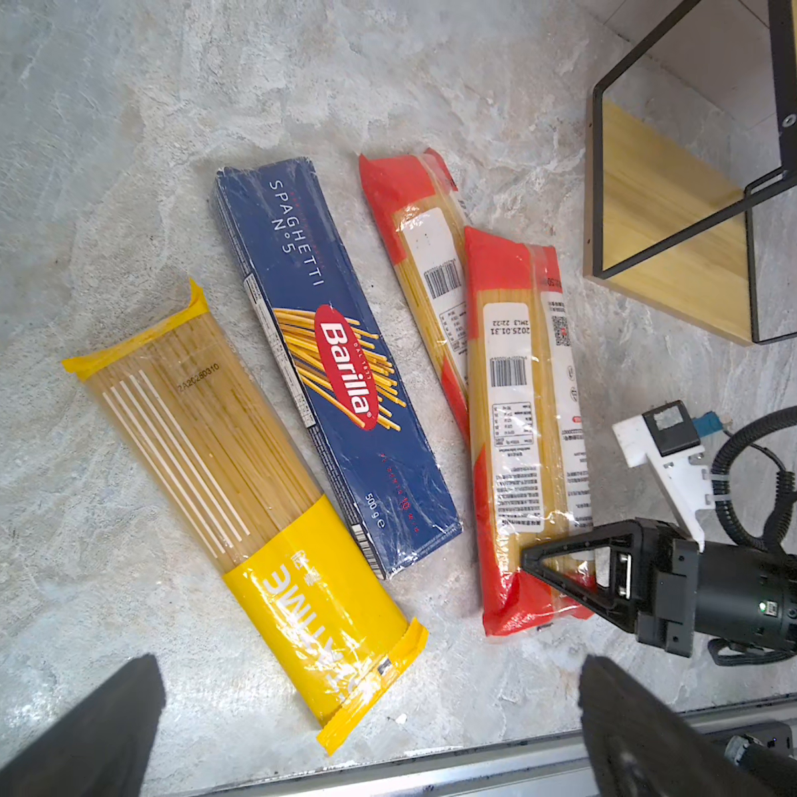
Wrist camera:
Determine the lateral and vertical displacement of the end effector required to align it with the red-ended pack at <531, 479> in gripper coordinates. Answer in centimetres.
It's 12.1 centimetres right and 10.9 centimetres down.
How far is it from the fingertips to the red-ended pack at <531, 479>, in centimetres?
The red-ended pack at <531, 479> is 27.7 centimetres away.
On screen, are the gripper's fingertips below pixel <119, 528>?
Yes.
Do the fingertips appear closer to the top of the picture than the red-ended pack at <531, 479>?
No.
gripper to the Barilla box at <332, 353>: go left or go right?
Going by the photo, left.
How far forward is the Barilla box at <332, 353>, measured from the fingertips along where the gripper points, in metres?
I'd say 0.221 metres.
